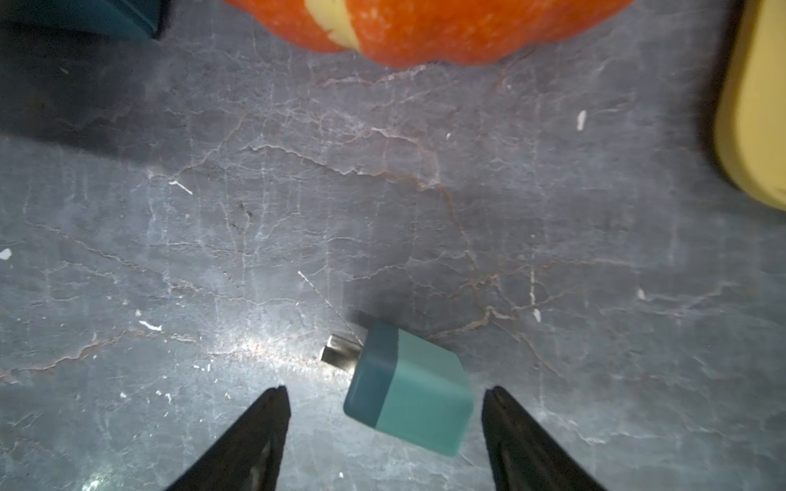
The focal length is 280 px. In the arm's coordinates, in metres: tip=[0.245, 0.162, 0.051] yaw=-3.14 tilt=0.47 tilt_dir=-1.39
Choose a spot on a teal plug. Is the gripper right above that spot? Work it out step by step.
Teal plug: pixel (407, 391)
Where the gripper would land: (388, 393)
Gap right in the image ≈ 0.007 m
Gap up in the image ≈ 0.001 m
Image right, in the arm's axes = (cos(yaw), sin(yaw)) = (cos(-3.14), sin(-3.14)) = (-1.000, -0.002)
Image up, in the arm's axes = (-sin(yaw), cos(yaw)) = (0.002, -1.000)
Move = gap right * image right + gap up * image up = 0.007 * (-1.000, -0.002) + 0.001 * (0.002, -1.000) = (-0.007, -0.001) m
New position = tip + move = (0.245, 0.162) + (-0.007, -0.001) = (0.238, 0.161) m
Length of the move = sqrt((-0.007)^2 + (-0.001)^2) = 0.007 m
Lined up (within 0.02 m)? 0.007 < 0.02, so yes
